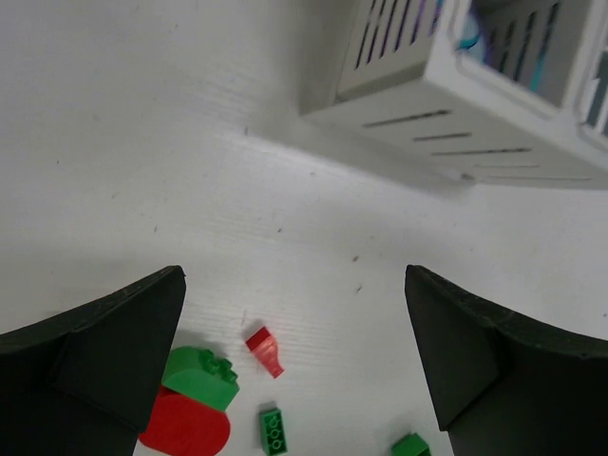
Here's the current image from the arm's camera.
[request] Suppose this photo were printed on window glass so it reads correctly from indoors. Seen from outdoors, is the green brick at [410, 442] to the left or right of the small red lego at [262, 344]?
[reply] Left
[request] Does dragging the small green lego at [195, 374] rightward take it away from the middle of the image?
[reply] No
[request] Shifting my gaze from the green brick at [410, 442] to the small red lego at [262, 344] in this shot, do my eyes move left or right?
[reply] Left
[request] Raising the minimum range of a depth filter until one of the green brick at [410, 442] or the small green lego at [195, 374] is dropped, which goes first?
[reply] The small green lego
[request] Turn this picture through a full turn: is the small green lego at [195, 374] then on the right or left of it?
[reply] Left
